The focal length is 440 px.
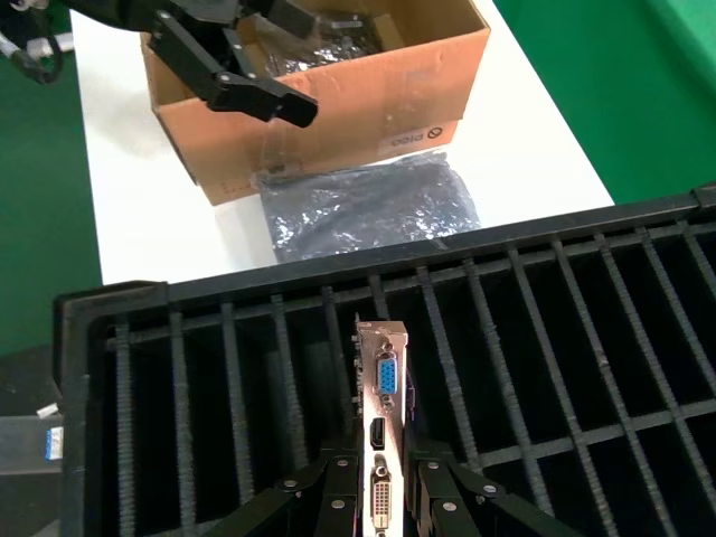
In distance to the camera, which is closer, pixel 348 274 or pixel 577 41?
pixel 348 274

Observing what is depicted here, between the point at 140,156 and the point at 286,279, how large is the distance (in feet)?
1.138

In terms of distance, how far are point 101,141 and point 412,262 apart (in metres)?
0.450

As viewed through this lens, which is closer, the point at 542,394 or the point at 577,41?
the point at 542,394

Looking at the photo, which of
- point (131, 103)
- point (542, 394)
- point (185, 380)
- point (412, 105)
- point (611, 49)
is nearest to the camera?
point (185, 380)

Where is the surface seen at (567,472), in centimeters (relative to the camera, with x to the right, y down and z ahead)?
(15.5, 15.1, 32.5)

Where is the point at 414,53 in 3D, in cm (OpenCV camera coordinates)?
(4.9, -19.8, 39.5)

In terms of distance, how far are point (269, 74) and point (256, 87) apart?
273 millimetres

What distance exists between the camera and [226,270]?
49.3 cm

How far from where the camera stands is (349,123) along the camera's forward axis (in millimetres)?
458

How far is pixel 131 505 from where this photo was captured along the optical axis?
0.855 ft

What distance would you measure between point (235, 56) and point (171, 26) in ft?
0.146

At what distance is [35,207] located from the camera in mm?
1444

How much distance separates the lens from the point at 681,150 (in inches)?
28.41

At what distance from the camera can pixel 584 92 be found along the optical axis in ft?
2.915

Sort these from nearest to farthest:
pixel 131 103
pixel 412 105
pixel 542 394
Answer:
pixel 542 394 → pixel 412 105 → pixel 131 103

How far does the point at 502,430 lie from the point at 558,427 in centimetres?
4.1

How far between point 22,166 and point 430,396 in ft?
5.700

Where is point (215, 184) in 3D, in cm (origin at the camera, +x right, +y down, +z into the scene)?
(-16.1, -9.7, 48.6)

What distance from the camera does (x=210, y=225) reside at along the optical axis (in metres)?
0.513

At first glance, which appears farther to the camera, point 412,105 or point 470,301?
point 412,105

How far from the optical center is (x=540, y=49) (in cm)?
97.5

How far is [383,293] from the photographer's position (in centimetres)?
34.4
